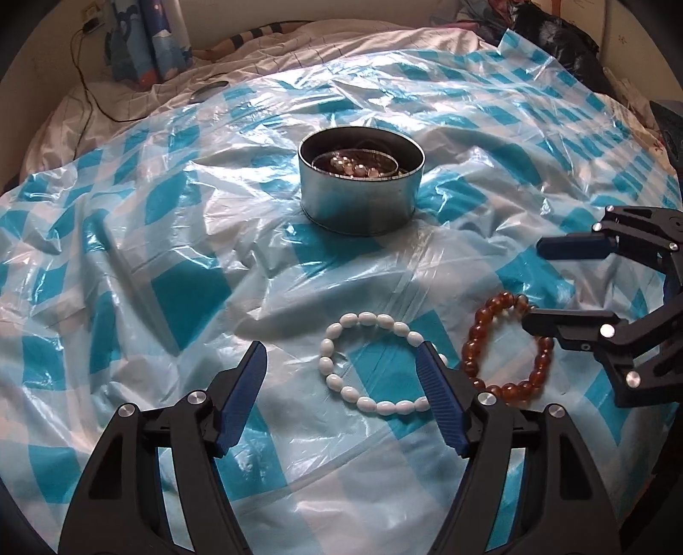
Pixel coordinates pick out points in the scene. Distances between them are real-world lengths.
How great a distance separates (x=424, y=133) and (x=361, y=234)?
15.1cm

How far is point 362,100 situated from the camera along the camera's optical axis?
1.086ft

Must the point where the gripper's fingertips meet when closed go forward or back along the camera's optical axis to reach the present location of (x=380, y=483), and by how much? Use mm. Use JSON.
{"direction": "back", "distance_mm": 34}

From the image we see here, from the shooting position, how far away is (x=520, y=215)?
0.189m

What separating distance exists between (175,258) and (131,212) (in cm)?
9.3

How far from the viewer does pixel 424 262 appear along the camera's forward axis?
157mm

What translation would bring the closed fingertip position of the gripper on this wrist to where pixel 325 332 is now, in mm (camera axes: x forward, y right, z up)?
(15, -8, 5)

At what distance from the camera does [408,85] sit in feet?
1.165

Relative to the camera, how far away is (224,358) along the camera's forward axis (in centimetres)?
14.0

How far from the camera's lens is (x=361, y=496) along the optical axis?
0.298 ft

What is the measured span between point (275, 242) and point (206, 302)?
2.45 inches

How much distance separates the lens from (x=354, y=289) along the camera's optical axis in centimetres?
15.0

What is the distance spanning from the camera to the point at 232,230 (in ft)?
0.580

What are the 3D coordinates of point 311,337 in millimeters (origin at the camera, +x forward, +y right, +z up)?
(144, -16, -33)

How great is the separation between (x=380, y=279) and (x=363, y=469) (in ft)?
0.343

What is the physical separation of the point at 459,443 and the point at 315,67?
0.658m

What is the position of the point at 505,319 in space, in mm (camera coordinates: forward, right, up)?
(143, 106, -26)

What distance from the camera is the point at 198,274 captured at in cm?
16.3

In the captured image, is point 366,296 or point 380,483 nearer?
point 380,483

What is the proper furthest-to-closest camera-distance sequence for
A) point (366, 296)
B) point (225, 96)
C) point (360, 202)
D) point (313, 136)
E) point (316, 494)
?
point (225, 96)
point (313, 136)
point (360, 202)
point (366, 296)
point (316, 494)

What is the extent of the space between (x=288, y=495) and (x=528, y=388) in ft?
0.460

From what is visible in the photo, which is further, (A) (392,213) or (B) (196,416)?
(A) (392,213)

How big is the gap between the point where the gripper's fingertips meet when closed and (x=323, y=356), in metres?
0.014

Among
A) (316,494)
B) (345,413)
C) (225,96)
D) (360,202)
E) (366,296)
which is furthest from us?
(225,96)

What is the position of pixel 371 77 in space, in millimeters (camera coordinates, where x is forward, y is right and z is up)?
(356, 56, 347)

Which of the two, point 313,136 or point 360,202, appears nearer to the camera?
point 360,202

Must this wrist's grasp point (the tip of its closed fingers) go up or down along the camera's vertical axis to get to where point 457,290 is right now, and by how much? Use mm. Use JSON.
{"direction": "up", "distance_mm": 28}
